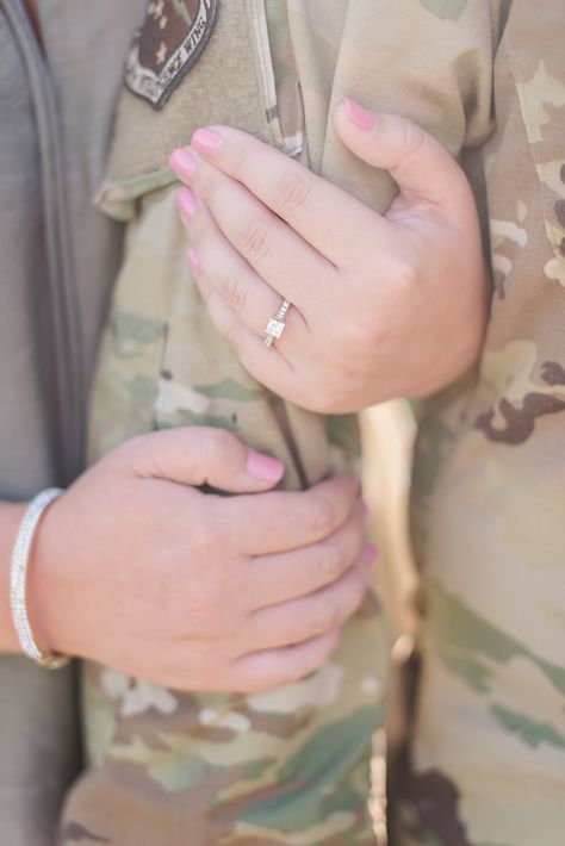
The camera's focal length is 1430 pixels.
What's the 3D distance the spot at pixel [30, 308] to the silver bracelet at [22, 580]?

About 0.107 metres

distance from camera to the spot at pixel [30, 308]?

About 0.562 metres

what's the real distance the spot at pixel [341, 250] to the spot at pixel [433, 340]

About 0.058 metres

0.34 metres — is the silver bracelet at [22, 580] closer than that to the camera?

Nope

Depth of the spot at pixel [366, 323] from the viewer?

About 0.501 metres

Is distance camera to the spot at pixel [341, 250] smaller than 1 metre?

Yep

What's the z-distance of the spot at pixel [433, 340] from the camera?

About 0.531 metres

